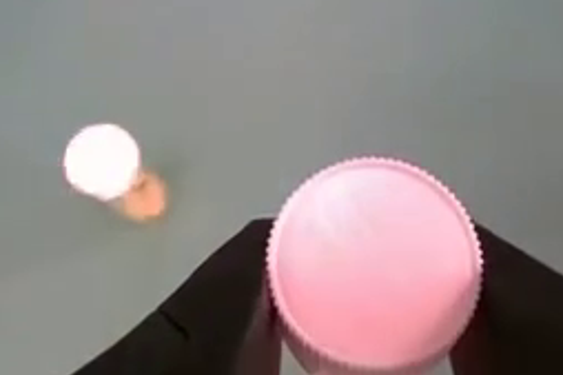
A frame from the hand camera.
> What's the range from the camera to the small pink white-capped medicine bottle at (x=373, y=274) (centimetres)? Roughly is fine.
9 cm.
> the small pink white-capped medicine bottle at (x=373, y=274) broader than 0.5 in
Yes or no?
Yes.
